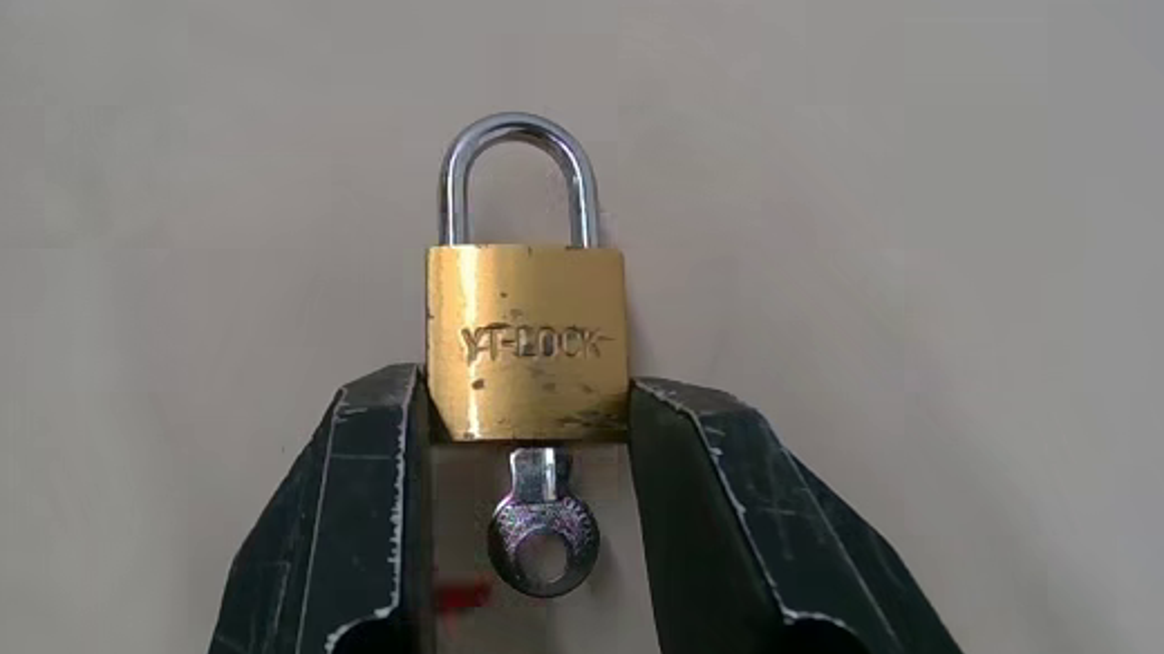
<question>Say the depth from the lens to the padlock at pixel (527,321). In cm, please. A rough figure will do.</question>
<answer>Approximately 10 cm.</answer>
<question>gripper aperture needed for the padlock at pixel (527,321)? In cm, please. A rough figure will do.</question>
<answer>I'd estimate 2 cm.</answer>
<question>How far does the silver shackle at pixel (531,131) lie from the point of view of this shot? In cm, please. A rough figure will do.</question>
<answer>The depth is 11 cm.</answer>
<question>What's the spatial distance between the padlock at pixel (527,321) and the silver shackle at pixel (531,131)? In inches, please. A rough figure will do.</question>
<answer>Somewhere around 1 in.</answer>
